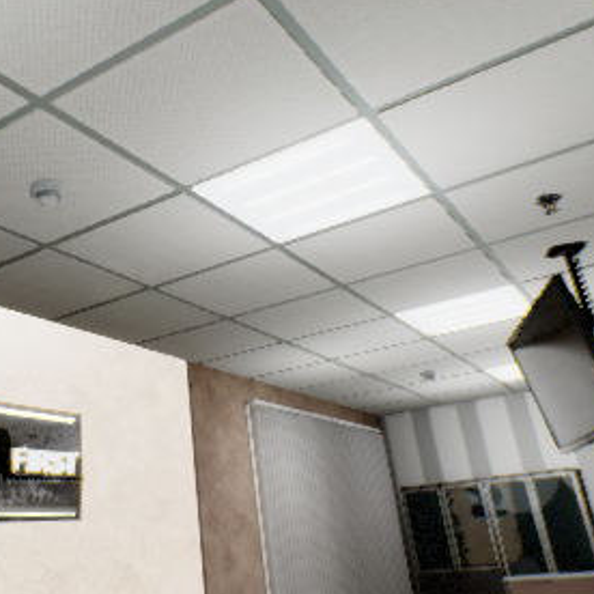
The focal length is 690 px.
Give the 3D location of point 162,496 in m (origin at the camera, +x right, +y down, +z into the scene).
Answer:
(-1.17, 1.65, 5.86)

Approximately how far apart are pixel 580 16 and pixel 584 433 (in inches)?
115

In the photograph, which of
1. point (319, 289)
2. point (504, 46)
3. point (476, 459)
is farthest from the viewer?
point (476, 459)

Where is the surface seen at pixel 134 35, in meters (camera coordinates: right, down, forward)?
(-0.58, -0.94, 2.33)

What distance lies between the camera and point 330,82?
9.20ft

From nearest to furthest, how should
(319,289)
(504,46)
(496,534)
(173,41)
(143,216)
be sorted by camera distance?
(173,41) < (504,46) < (143,216) < (319,289) < (496,534)

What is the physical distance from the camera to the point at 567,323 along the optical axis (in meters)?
4.35

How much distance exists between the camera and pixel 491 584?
9500 millimetres

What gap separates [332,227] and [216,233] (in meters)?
0.70

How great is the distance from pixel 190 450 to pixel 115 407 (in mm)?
1077

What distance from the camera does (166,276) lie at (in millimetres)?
4542

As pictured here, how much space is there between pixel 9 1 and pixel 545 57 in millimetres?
2085

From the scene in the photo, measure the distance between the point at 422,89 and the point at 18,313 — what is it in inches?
131

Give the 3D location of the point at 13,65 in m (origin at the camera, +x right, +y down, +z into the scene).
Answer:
(-1.05, -0.86, 2.35)

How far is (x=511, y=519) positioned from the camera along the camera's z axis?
957cm

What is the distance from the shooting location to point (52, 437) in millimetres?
4798

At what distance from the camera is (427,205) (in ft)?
13.4

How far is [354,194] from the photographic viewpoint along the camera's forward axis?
12.5 ft

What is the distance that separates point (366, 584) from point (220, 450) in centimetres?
309

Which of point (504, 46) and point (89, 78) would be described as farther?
point (504, 46)

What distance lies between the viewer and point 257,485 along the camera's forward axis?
726 centimetres

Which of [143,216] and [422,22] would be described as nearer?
[422,22]

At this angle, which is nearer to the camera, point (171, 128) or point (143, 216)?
point (171, 128)
